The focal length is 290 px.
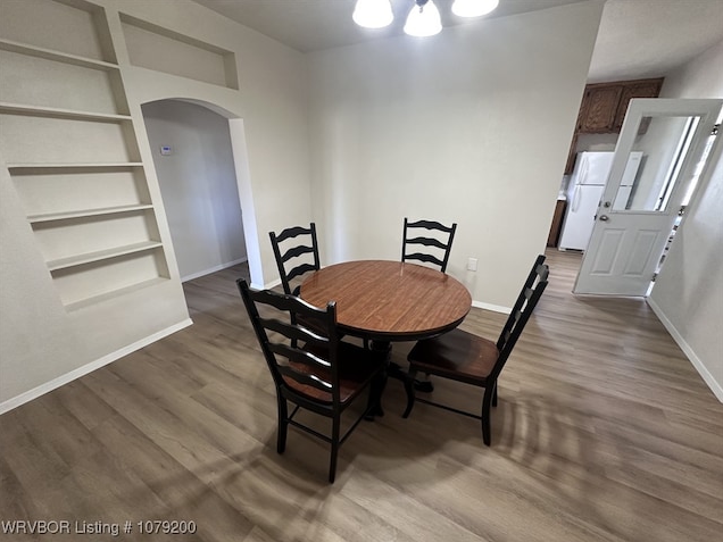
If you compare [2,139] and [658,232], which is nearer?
[2,139]

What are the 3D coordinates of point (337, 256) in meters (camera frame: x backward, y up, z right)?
(-3.99, 0.21, -0.34)

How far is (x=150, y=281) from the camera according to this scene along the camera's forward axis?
2565 mm

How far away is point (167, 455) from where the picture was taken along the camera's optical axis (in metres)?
1.58

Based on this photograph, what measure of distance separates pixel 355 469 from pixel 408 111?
309 centimetres

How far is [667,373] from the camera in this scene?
2211 mm

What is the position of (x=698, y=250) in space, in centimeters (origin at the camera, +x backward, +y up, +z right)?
(-257, 19, 302)

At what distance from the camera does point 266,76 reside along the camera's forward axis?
3014 mm

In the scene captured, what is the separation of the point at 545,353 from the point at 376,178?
2.43 meters

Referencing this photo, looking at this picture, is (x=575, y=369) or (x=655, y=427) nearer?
(x=655, y=427)

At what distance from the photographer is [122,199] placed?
2.33 meters

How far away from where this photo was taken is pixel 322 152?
3621 mm

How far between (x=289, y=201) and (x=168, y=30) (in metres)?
1.80

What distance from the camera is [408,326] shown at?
1403 mm

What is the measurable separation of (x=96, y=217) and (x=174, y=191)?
149cm

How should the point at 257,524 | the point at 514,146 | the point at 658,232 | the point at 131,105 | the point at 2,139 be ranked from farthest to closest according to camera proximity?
1. the point at 658,232
2. the point at 514,146
3. the point at 131,105
4. the point at 2,139
5. the point at 257,524

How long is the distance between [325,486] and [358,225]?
278 cm

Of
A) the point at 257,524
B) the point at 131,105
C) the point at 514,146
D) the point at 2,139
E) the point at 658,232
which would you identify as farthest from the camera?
the point at 658,232

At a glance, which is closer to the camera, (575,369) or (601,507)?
(601,507)

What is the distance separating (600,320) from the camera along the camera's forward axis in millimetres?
2919

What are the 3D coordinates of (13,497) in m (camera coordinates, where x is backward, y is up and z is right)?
(-1.38, -1.09, -1.68)

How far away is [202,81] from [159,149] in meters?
1.18

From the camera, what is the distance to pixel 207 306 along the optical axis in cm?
318
